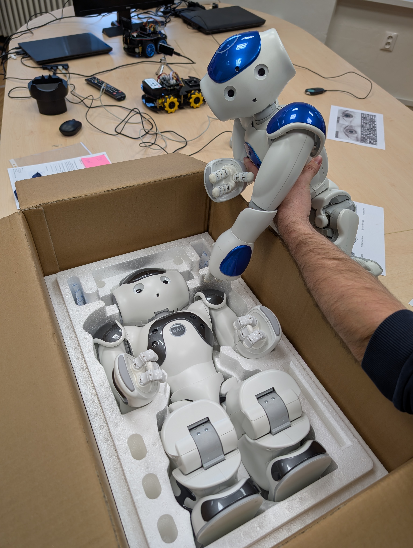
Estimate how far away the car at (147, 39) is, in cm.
182.9
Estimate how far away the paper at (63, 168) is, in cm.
113.6
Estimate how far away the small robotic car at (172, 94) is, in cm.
146.2
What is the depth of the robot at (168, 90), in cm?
146.2
